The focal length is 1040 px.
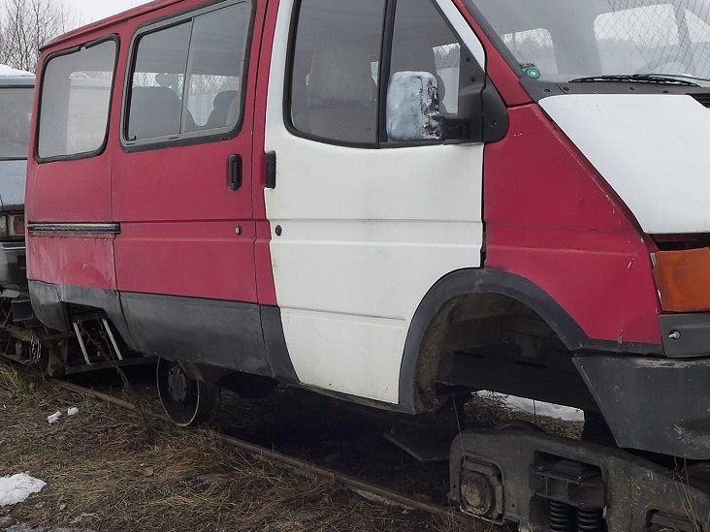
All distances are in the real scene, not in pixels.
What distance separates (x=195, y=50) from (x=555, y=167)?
8.33 ft

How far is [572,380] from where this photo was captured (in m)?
3.82

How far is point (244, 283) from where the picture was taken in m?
4.72

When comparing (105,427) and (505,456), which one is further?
(105,427)

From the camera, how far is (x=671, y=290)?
292 cm

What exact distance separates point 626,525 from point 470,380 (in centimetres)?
98

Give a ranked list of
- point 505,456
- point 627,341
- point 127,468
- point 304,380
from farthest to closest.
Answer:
point 127,468
point 304,380
point 505,456
point 627,341

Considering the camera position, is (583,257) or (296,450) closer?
(583,257)

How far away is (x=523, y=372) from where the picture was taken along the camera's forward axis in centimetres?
399

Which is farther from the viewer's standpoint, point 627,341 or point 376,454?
point 376,454

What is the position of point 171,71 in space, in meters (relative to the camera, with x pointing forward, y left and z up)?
(5.38, 0.94, 1.00)

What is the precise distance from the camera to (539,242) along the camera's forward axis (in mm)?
3286

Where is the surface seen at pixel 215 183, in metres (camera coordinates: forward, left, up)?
(4.85, 0.64, 0.38)

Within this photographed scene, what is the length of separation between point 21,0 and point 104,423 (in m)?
25.3

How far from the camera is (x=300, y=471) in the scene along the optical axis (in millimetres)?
5292

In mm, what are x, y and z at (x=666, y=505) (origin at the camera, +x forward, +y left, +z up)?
(3258, -997, -766)

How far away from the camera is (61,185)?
644 cm

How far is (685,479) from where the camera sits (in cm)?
323

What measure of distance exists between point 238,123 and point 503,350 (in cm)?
159

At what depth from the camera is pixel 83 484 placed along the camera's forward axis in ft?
18.2

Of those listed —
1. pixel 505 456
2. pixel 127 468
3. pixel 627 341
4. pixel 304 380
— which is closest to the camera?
pixel 627 341

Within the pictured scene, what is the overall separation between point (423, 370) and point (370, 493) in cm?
127

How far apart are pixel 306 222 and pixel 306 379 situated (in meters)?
0.69
